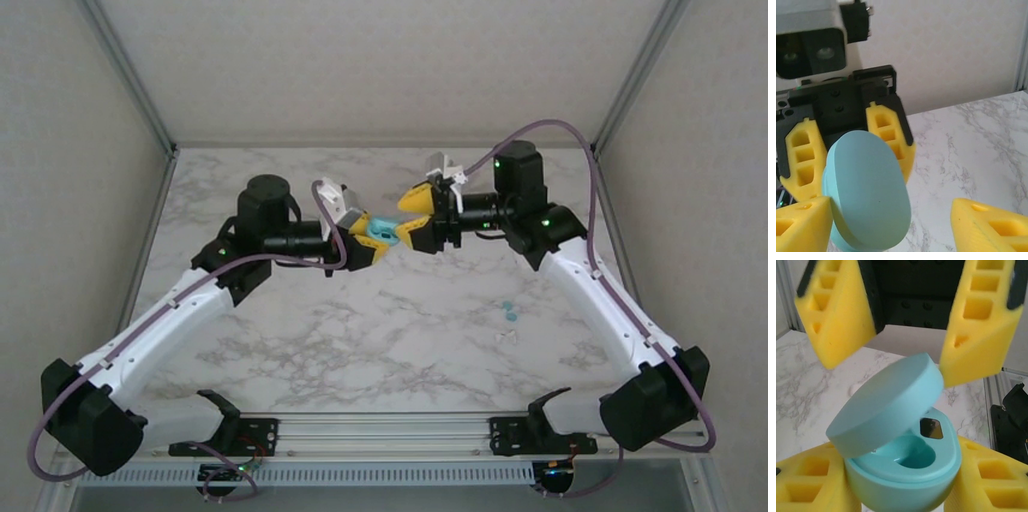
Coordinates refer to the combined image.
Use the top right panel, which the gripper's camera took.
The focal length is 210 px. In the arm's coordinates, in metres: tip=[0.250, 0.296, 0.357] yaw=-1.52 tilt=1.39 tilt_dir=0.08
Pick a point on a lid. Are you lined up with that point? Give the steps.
Lid: pixel (867, 194)
Going straight down, the gripper lands at: (891, 206)
Gap right in the picture ≈ -0.008 m
Gap up in the picture ≈ -0.001 m
Picture right, in the arm's axes = (cos(yaw), sin(yaw)) = (cos(-1.52), sin(-1.52)) = (0.051, -0.999)
Picture up, in the arm's axes = (-sin(yaw), cos(yaw)) = (0.999, 0.051)
Move = gap right * picture right + gap up * picture up = -0.008 * (0.051, -0.999) + (-0.001) * (0.999, 0.051) = (-0.001, 0.008) m
Target = tip + move = (0.250, 0.296) + (-0.001, 0.008) = (0.249, 0.304) m
Length of the move = sqrt((-0.001)^2 + 0.008^2) = 0.008 m
Lined up (within 0.02 m)? 0.008 < 0.02, so yes
